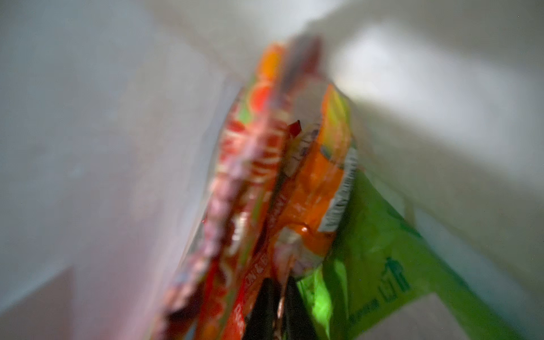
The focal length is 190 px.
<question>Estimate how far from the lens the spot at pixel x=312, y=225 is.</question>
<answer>10.2 centimeters</answer>
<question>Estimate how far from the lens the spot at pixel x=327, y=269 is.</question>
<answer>12.7 centimeters</answer>
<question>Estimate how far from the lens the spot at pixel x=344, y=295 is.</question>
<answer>11.0 centimeters</answer>
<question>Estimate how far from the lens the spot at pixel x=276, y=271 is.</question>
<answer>9.6 centimeters</answer>
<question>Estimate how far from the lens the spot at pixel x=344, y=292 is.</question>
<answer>11.0 centimeters</answer>
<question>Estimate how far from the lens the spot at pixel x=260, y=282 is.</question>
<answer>10.6 centimeters</answer>
